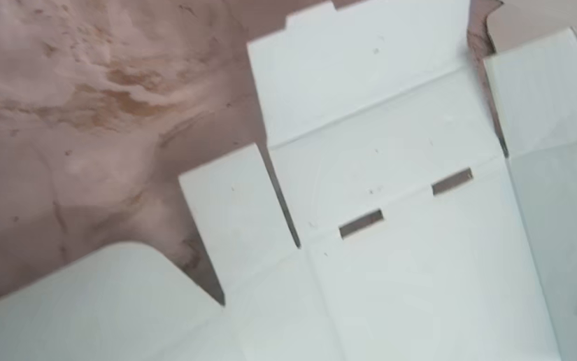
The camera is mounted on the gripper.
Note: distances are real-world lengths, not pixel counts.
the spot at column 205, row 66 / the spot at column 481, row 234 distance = 0.143m
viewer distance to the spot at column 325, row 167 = 0.199m
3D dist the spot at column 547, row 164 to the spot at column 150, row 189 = 0.167m
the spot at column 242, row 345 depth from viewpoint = 0.184m
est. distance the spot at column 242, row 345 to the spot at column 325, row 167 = 0.074m
